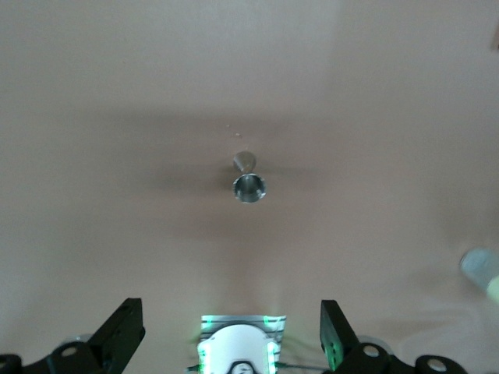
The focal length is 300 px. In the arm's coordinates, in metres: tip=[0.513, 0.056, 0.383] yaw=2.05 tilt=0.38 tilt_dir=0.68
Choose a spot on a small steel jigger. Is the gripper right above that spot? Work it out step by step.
Small steel jigger: pixel (249, 179)
Where the gripper would land: (226, 125)
Offset right in the picture ≈ 0.031 m
Offset up in the picture ≈ -0.060 m
Picture right, in the arm's axes = (cos(yaw), sin(yaw)) = (cos(2.05), sin(2.05)) = (-0.461, 0.887)
Picture up, in the arm's axes = (-sin(yaw), cos(yaw)) = (-0.887, -0.461)
Move = offset right · picture right + offset up · picture up = 0.031 · (-0.461, 0.887) + (-0.060) · (-0.887, -0.461) = (0.039, 0.055) m
Target = tip + move = (0.513, 0.056) + (0.039, 0.055) = (0.552, 0.111) m
Distance to move = √(0.039² + 0.055²) = 0.067 m
Lined up (within 0.02 m)? 0.067 ≥ 0.02, so no
